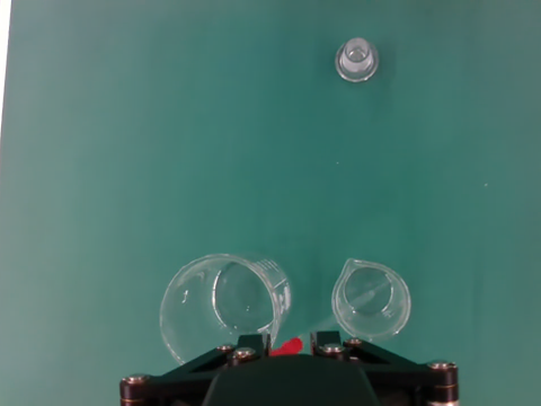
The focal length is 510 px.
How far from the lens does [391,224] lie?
45.2 cm

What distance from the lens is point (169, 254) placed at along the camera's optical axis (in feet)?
1.60

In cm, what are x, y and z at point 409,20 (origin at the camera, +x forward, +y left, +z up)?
(45.8, -12.6, 16.4)

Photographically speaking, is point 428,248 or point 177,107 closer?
point 428,248

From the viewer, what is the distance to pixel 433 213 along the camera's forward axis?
0.45 meters

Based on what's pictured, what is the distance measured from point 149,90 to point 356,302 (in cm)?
28.0

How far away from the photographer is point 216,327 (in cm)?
47.4

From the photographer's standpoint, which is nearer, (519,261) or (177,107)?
(519,261)

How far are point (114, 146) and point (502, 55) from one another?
0.37 m

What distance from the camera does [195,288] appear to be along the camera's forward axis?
1.575 ft

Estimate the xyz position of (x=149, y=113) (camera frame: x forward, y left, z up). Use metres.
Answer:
(0.496, 0.116, 0.086)

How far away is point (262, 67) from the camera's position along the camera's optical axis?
480 millimetres

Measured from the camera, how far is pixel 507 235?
1.427 feet

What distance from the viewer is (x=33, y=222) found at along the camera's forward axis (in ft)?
1.68

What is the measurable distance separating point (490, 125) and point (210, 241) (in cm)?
27.4

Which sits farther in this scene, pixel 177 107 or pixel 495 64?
pixel 177 107

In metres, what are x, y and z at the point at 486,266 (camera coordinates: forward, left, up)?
(0.437, -0.188, -0.056)

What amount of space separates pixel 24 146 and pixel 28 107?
0.125 ft

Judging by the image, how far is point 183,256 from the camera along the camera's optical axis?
1.589 feet

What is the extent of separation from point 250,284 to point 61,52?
29.4 centimetres

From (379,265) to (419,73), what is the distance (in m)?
0.18
